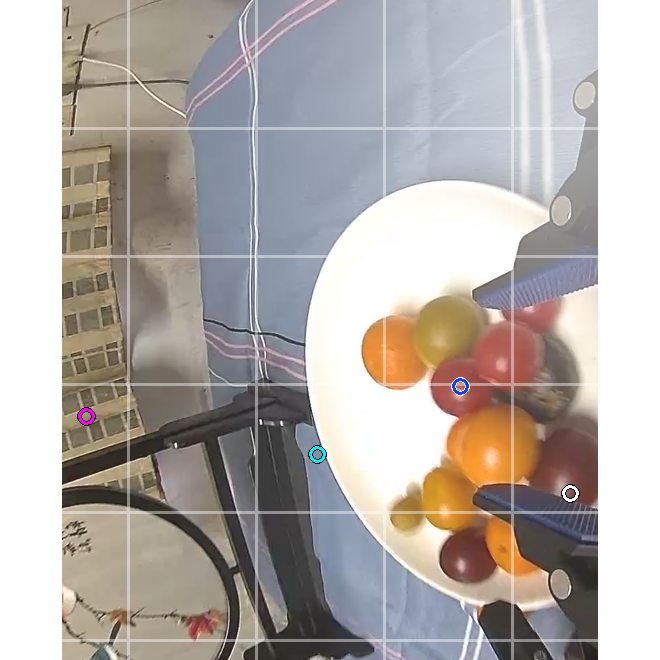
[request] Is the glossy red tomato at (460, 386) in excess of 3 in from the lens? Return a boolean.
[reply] True
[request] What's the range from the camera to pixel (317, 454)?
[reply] 15.9 in.
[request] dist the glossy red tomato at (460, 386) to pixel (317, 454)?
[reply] 10.1 in.
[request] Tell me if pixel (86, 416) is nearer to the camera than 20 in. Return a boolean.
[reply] False
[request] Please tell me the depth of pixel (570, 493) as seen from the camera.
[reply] 5.7 in.
